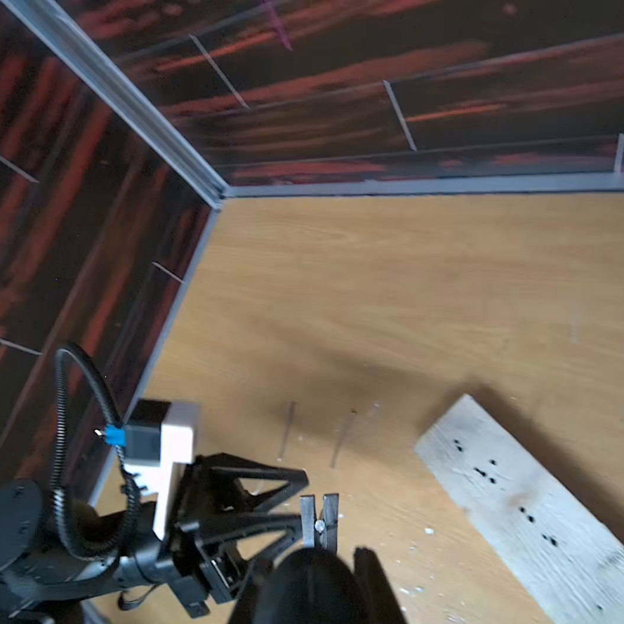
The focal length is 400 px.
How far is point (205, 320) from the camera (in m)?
0.712
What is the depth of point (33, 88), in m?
0.584
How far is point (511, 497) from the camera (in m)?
0.355
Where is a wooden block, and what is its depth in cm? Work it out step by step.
Pixel: (593, 587)
Edge pixels: (499, 555), (571, 494)
Size in pixels = sqrt((571 - 499)^2 + (555 - 494)^2) = 94 px
Real size ≈ 7.8 cm
Distance = focal length * real size / size in pixels = 400 * 7.8 / 94 = 33.2 cm
